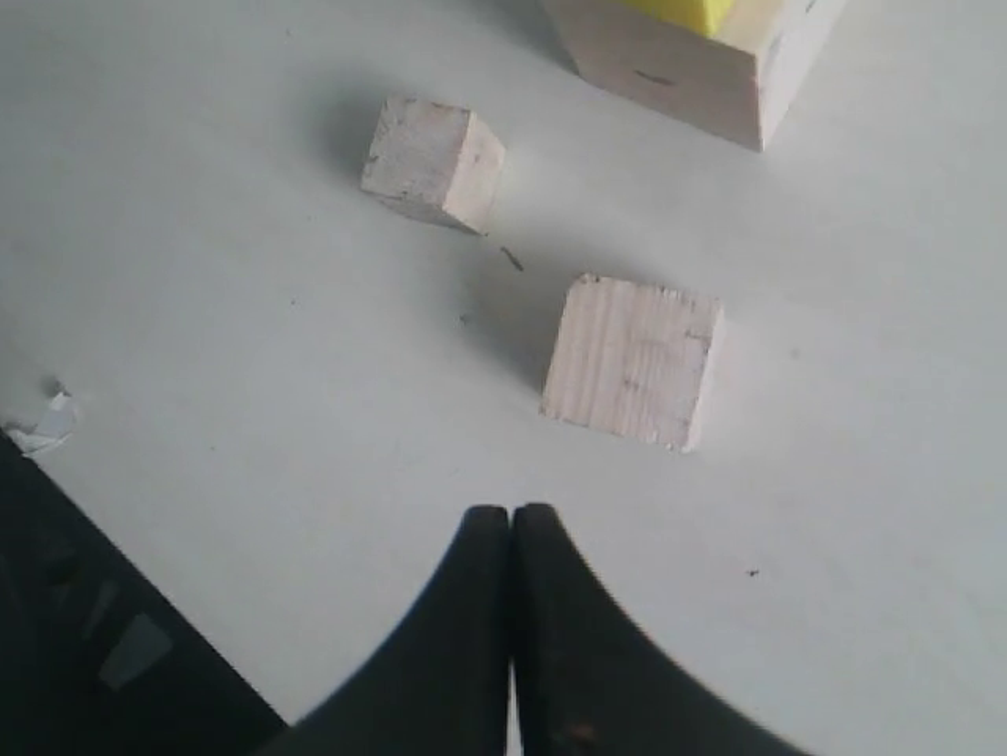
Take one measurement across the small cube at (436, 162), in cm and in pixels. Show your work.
Real span: about 5.4 cm
Edges: (371, 147), (498, 178)
Apparent span = sqrt((498 - 371)^2 + (178 - 147)^2) = 131 px
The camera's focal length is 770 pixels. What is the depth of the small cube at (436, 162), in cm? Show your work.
Distance from the camera = focal length * real span / apparent span = 770 * 5.4 / 131 = 31.7 cm
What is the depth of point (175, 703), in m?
0.486
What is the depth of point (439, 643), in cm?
7.9
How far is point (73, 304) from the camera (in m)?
0.412
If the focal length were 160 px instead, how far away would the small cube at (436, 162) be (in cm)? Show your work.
Distance from the camera = focal length * real span / apparent span = 160 * 5.4 / 131 = 6.6 cm
